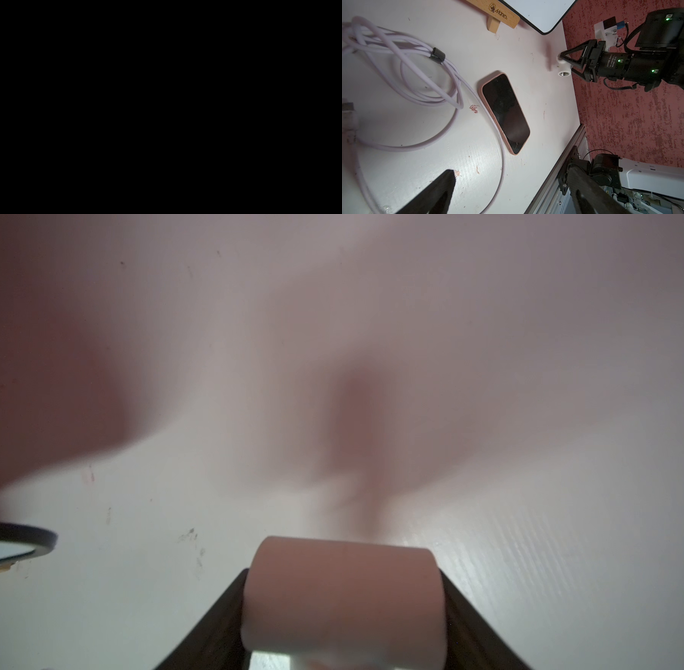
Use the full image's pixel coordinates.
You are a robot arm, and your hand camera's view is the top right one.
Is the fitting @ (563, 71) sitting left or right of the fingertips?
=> From what I can see, right.
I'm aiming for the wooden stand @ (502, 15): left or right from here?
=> Should be left.
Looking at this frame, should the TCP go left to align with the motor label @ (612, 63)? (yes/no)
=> No.
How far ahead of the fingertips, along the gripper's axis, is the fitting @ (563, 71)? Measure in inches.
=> Roughly 13.1 in ahead of the tips.
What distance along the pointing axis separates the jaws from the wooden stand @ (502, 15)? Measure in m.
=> 0.169 m along the approach axis.
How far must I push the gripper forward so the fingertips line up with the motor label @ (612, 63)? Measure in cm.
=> 23.6 cm or so.
